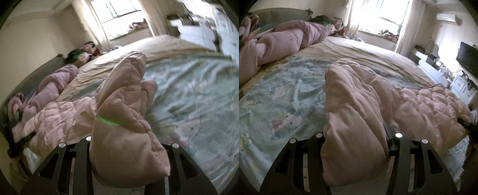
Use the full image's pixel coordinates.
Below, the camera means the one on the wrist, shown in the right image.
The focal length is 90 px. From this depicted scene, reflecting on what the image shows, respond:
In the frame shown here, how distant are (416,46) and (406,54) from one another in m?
0.492

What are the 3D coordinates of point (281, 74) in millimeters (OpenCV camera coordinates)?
(-377, -103, 324)

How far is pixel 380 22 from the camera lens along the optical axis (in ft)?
7.811

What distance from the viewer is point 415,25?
1.739 metres

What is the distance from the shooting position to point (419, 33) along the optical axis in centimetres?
192.3

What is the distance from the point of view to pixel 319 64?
1.547 ft

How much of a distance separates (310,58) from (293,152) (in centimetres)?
59.7

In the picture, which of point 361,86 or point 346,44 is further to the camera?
point 346,44

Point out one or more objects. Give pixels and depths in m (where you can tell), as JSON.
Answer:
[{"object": "TV", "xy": [467, 58]}, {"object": "coat", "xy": [352, 119], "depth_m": 0.082}, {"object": "headboard", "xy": [280, 15]}, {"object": "pink duvet", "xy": [284, 40]}, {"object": "beige blanket", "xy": [358, 51], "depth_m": 0.854}]

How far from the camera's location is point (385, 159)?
0.069 meters

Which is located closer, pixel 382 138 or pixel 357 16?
pixel 382 138

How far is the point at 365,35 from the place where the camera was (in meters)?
2.268

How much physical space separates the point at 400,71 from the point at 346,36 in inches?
77.35

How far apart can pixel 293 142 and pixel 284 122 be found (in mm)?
188

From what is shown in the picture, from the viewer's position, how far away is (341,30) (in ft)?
5.960

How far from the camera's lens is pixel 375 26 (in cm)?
247.1

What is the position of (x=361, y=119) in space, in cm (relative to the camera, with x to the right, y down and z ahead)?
(0.3, 2.2, 8.6)

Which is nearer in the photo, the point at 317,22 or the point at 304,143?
the point at 304,143
